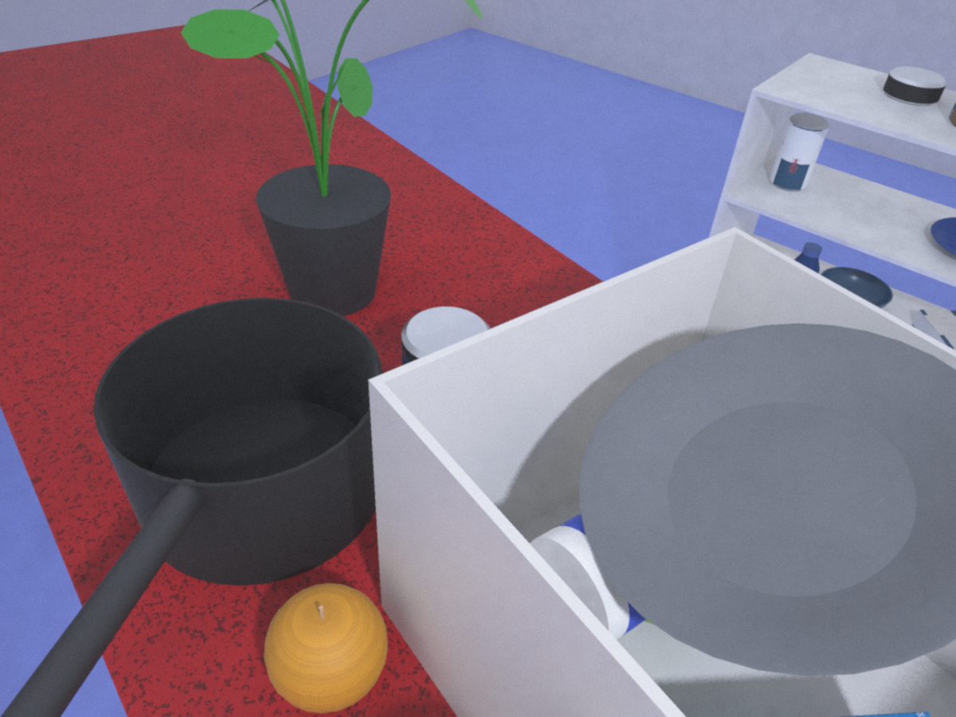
### How far off is the plate @ (x=783, y=499) from whoever took this picture? Answer in inches. No need to be exact.
16 inches

### Camera-to-pot @ (x=225, y=427) range? Answer in inches. No need to be exact.
26 inches

### Range to point (x=394, y=150)? Answer in inches. No need to be exact.
43 inches

### Camera-wise, point (x=163, y=495) or point (x=522, y=685), which is closer?
point (x=522, y=685)

### which one closer to camera, point (x=125, y=541) or point (x=277, y=219)?
point (x=125, y=541)

### Is point (x=443, y=303) more distant from the camera than 50 inches? Return a boolean.
false

### Measure how far the pot @ (x=225, y=427) and the plate @ (x=783, y=499) are from each other. Answer in inches. No need to be exact.
18 inches

